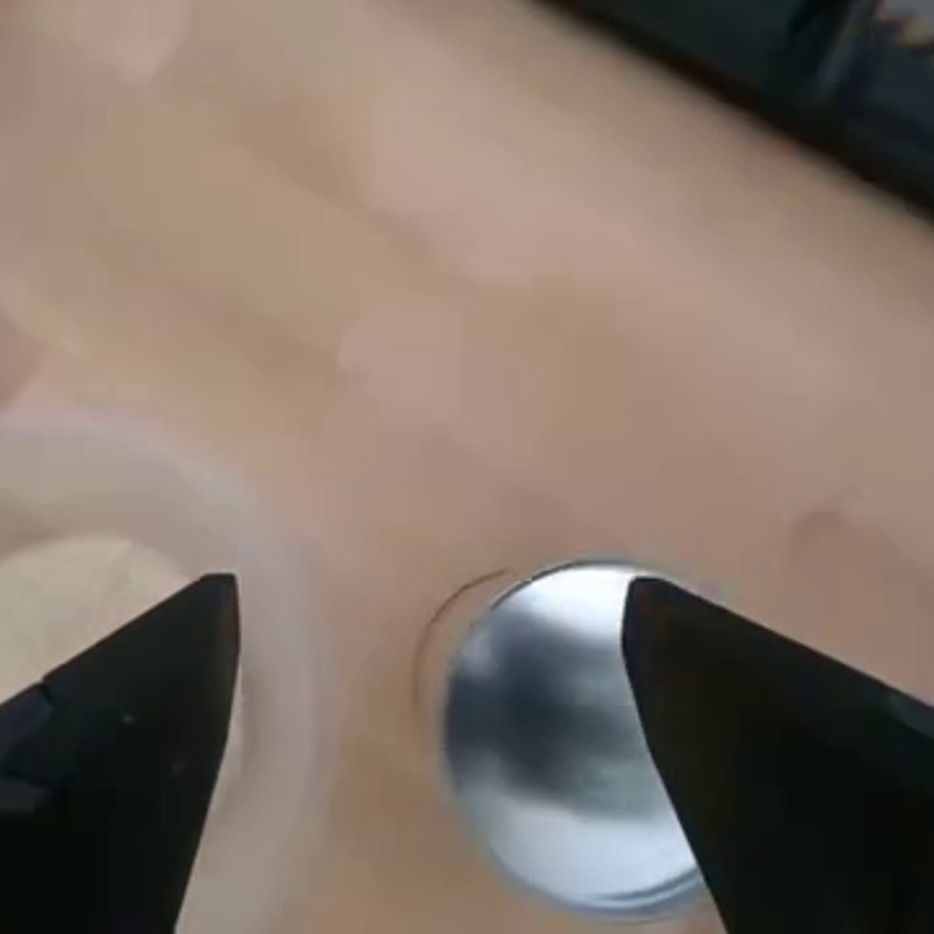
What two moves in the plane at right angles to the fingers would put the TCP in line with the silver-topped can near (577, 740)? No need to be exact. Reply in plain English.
I'd say 3 centimetres right and 5 centimetres down.
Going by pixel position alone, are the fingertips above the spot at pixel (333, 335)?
No.
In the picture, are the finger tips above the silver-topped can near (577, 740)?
Yes.
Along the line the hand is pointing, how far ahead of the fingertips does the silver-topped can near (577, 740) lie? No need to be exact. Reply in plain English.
About 4 centimetres along the axis.
